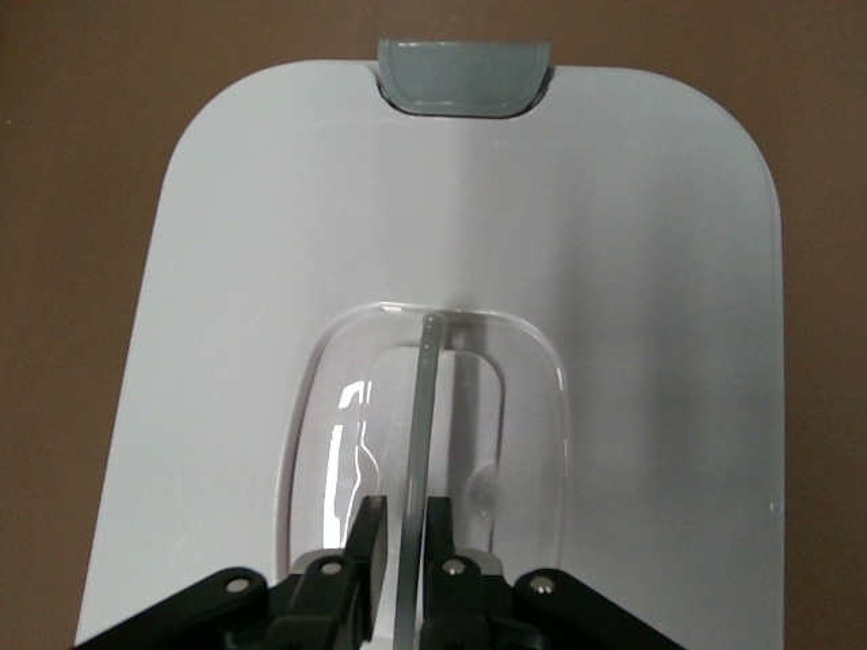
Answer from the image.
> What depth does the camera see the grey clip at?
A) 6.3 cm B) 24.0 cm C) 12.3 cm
B
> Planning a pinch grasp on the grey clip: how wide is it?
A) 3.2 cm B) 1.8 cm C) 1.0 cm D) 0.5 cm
A
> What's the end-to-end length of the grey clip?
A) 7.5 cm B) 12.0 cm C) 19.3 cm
A
